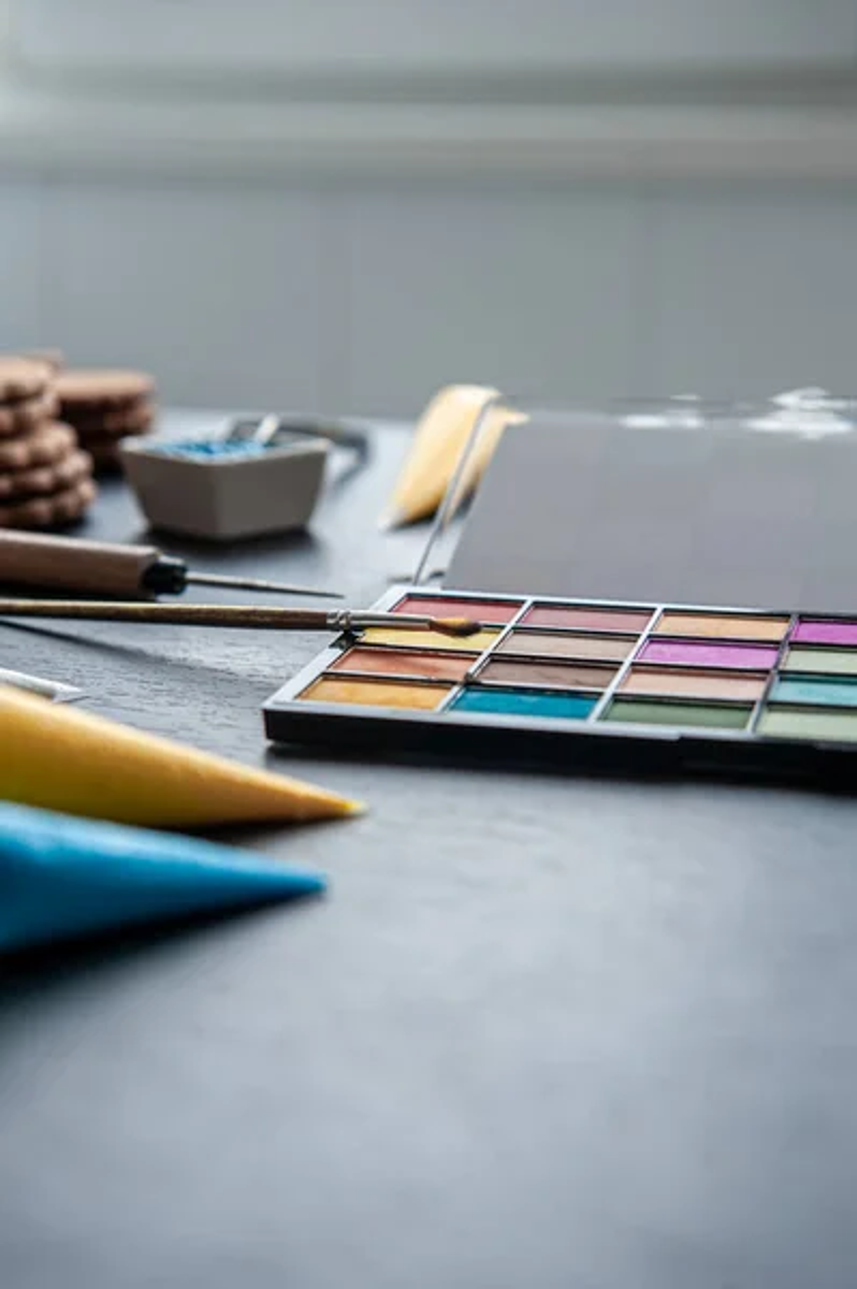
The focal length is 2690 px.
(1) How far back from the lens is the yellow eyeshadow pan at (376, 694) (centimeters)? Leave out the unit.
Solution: 56.7
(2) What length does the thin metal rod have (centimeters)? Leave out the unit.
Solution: 3.9
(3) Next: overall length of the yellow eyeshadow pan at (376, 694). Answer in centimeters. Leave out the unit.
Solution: 2.9
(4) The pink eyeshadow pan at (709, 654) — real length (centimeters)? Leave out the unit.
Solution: 3.0
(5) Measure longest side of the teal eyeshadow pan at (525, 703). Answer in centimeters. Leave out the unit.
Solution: 2.9
